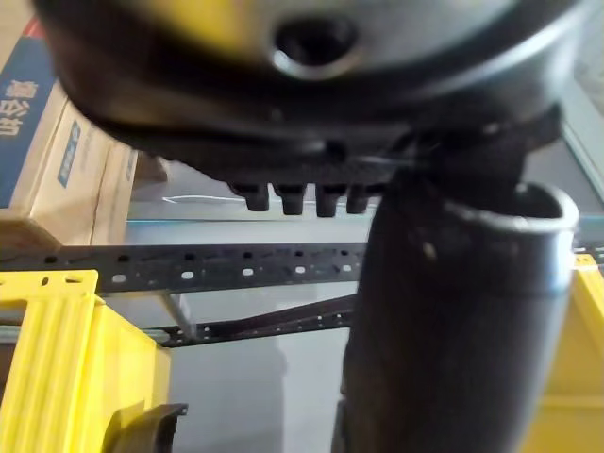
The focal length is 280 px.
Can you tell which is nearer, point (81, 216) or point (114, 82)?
point (114, 82)

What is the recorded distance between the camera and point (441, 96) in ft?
0.14

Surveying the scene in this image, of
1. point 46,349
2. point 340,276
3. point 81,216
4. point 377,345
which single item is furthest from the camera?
point 81,216

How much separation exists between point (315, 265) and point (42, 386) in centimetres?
25.5

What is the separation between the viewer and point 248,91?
4.3cm

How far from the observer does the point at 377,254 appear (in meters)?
0.06

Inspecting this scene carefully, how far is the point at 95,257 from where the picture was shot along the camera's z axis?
27.0 cm

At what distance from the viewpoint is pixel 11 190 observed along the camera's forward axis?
0.34 m

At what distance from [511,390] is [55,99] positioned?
23.68 inches

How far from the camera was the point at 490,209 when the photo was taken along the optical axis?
4.7 cm

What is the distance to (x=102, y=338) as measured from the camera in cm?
25.9

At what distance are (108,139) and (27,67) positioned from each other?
16.4cm

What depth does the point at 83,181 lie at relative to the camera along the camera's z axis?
1.550ft

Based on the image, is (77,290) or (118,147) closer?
(77,290)

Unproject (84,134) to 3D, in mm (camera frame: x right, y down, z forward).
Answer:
(-386, -180, 469)

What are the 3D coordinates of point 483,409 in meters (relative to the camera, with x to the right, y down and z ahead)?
(0.030, 0.030, 0.051)

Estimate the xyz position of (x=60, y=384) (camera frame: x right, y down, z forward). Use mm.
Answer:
(-197, 111, 216)

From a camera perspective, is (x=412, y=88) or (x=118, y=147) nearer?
(x=412, y=88)

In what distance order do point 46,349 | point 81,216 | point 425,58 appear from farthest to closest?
point 81,216 → point 46,349 → point 425,58

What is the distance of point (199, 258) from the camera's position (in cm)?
30.0

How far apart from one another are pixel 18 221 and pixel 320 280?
0.38 meters

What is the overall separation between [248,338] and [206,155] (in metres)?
0.65
